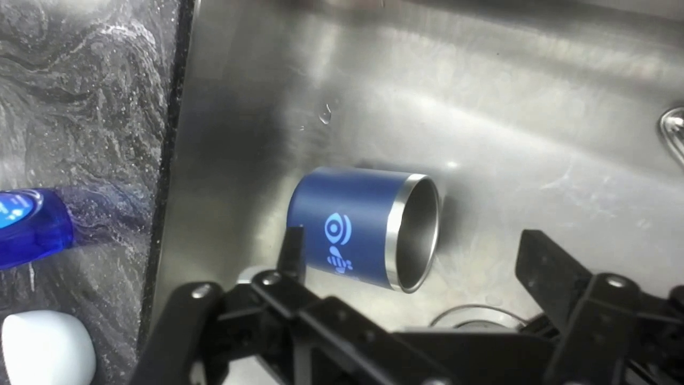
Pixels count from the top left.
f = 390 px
The dark blue tumbler appears at a camera distance of 299 mm.
The estimate for the length of the dark blue tumbler is 130 mm.
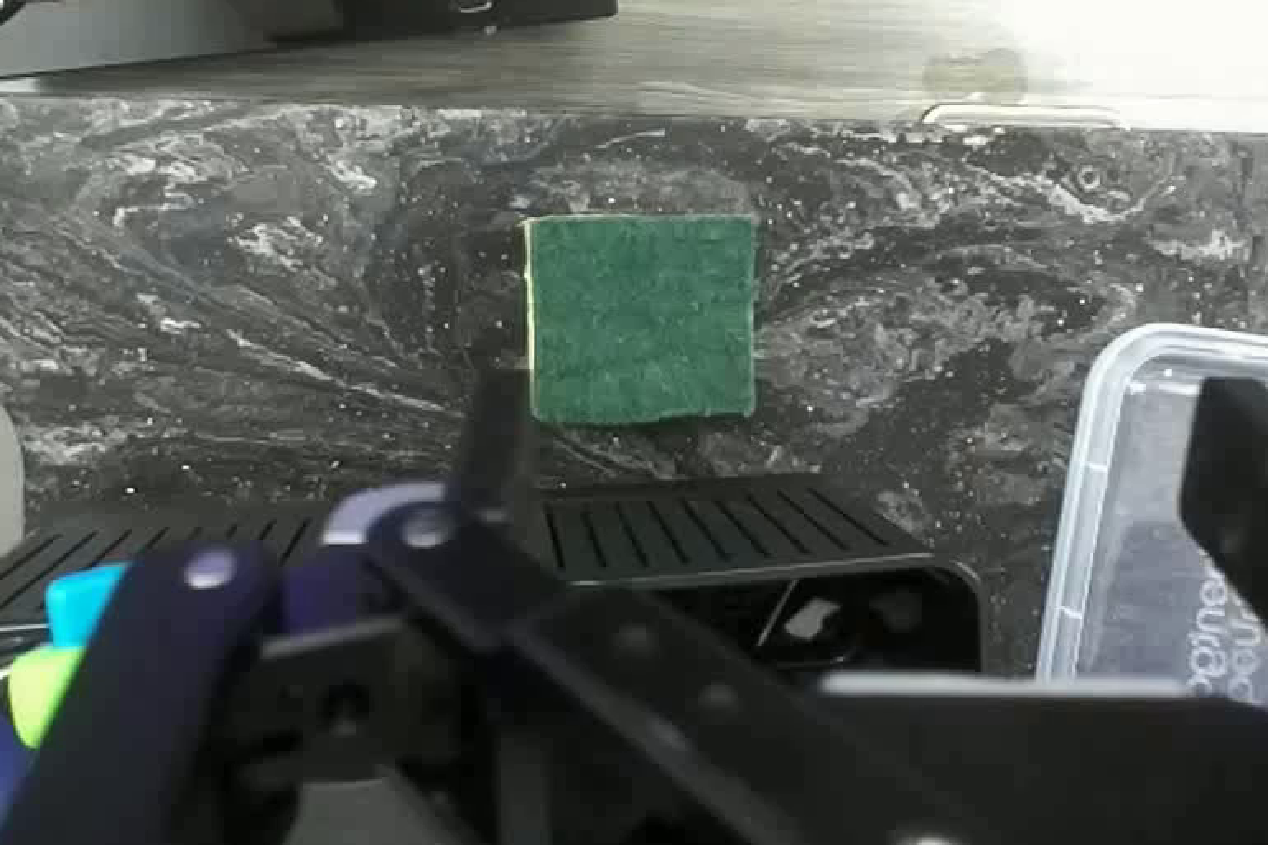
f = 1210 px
The green sponge located at (641,282) appears at a camera distance of 429 mm.
